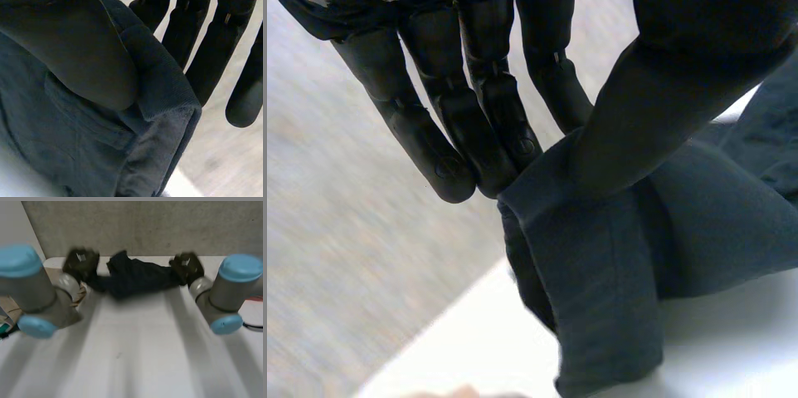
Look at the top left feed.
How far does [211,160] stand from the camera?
0.543 m

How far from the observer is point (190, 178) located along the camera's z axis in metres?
0.559

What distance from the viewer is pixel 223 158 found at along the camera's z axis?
0.530 m

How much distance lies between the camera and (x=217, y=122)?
544 millimetres

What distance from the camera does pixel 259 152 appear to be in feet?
1.639

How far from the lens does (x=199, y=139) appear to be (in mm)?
558
